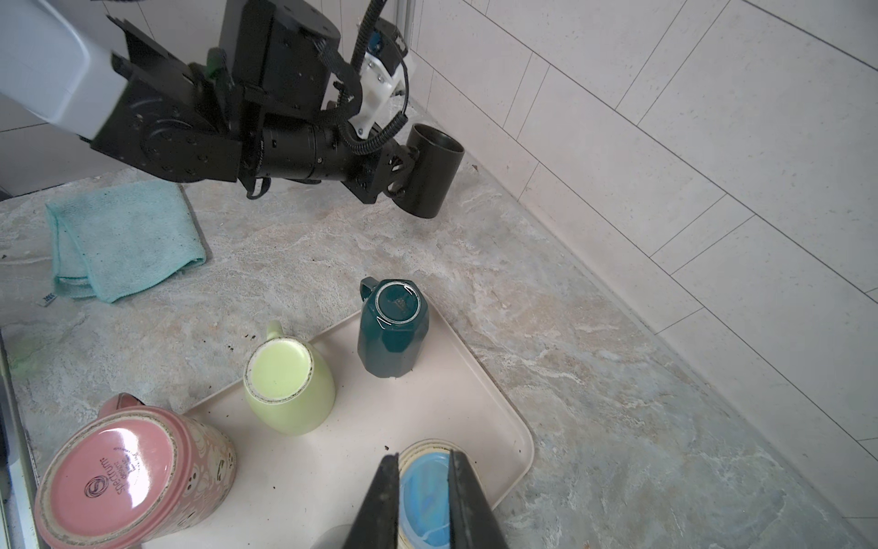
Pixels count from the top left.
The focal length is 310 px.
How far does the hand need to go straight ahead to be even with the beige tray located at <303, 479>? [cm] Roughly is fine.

15 cm

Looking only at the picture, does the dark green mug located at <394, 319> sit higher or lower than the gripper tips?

higher

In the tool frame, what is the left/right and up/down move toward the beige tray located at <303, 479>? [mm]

left by 124 mm / down by 220 mm

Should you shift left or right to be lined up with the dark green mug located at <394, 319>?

left

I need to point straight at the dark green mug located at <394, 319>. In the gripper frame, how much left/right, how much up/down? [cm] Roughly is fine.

left by 3 cm / down by 7 cm

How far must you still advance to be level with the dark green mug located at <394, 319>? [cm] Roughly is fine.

20 cm

